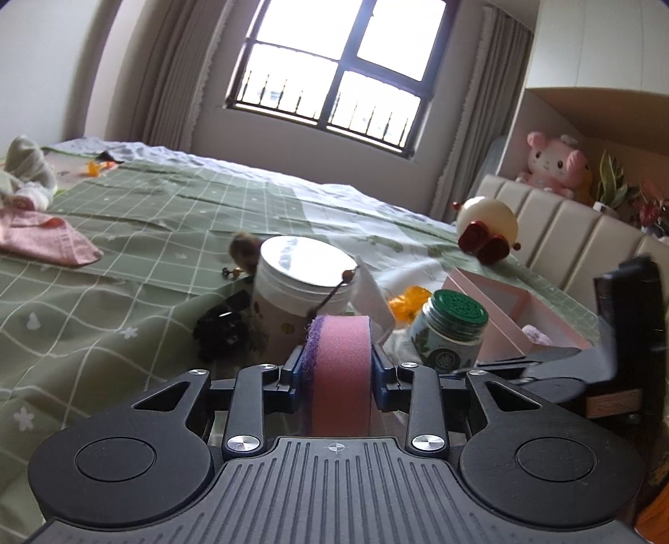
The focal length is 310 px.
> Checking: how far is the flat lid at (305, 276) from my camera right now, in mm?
about 205 mm
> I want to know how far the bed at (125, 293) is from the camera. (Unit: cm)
about 24.5 cm
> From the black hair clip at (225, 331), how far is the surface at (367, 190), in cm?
about 206.6 cm
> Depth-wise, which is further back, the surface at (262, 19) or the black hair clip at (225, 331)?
the surface at (262, 19)
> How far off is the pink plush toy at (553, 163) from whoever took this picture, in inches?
about 46.0 in
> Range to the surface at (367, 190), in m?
about 2.179 m
